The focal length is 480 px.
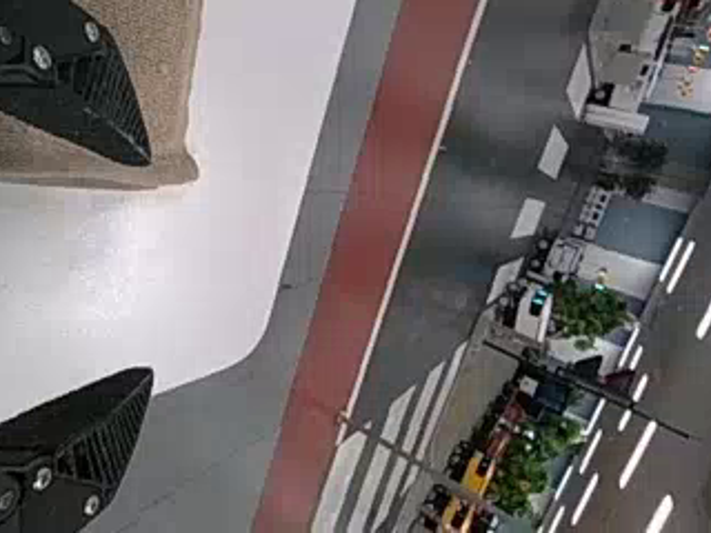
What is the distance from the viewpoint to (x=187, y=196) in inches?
11.56

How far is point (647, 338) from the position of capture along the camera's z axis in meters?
11.875

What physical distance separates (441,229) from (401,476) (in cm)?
377.9

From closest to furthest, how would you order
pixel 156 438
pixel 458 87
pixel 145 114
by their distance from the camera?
pixel 145 114
pixel 156 438
pixel 458 87

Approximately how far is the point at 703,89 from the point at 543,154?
8.945 meters

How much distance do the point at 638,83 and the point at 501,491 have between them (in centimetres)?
767.9

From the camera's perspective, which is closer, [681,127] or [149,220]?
[149,220]

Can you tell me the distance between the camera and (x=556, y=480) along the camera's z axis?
47.428 ft

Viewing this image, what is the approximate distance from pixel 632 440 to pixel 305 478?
25.899 feet

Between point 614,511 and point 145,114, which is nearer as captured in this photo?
point 145,114

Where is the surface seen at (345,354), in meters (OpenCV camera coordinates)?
(-0.065, 0.527, 2.902)

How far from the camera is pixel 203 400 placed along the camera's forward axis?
5.819 feet

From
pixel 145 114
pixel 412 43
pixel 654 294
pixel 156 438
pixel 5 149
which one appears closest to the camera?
pixel 5 149

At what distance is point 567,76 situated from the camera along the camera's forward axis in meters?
5.770

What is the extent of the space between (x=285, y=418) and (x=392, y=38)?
6.213 feet

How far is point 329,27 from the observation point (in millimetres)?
350

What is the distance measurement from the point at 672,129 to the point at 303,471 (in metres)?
13.813

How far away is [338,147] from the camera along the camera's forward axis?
1965 mm

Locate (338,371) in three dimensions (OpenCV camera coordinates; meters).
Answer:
(-0.105, 0.636, 2.909)

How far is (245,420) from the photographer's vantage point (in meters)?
2.129

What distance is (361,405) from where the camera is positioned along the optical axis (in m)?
3.537

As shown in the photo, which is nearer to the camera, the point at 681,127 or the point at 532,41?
the point at 532,41

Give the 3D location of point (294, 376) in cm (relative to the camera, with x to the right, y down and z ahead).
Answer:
(-31.1, 55.4, 242.1)
